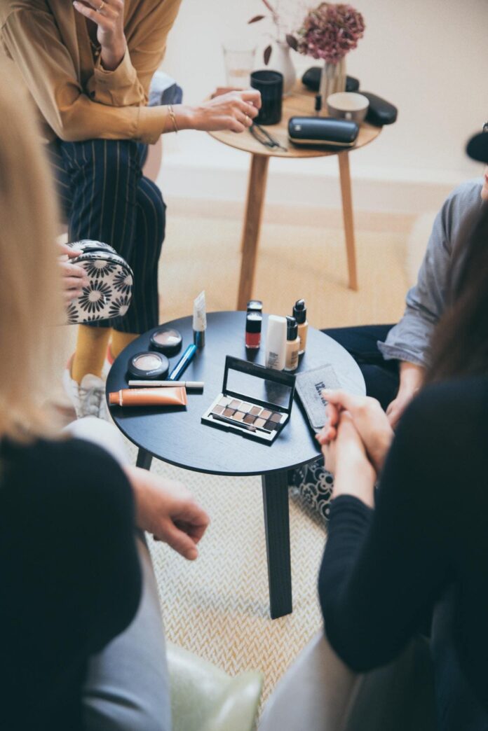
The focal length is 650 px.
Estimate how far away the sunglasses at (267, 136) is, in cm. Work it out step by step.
Endpoints: (252, 124), (284, 152)
Physical span ≈ 11.6 cm
Span in the image = √((284 - 252)² + (152 - 124)²) = 43 px
Distance from the camera = focal length × physical span / span in the image = 650 × 11.6 / 43 = 175.3 cm
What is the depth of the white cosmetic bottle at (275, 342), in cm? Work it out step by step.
Endpoints: (277, 315), (274, 369)
Physical span ≈ 10.2 cm
Span in the image = √((277 - 274)² + (369 - 315)²) = 54 px
Distance from the camera = focal length × physical span / span in the image = 650 × 10.2 / 54 = 122.8 cm
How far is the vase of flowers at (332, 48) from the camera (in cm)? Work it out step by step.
Endpoints: (355, 8), (322, 108)
Physical span ≈ 29.2 cm
Span in the image = √((355 - 322)² + (108 - 8)²) = 105 px
Distance from the camera = focal length × physical span / span in the image = 650 × 29.2 / 105 = 180.8 cm
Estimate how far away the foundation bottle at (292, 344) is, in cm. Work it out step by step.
Endpoints: (292, 316), (290, 371)
Physical span ≈ 10.4 cm
Span in the image = √((292 - 290)² + (371 - 316)²) = 55 px
Distance from the camera = focal length × physical span / span in the image = 650 × 10.4 / 55 = 122.9 cm
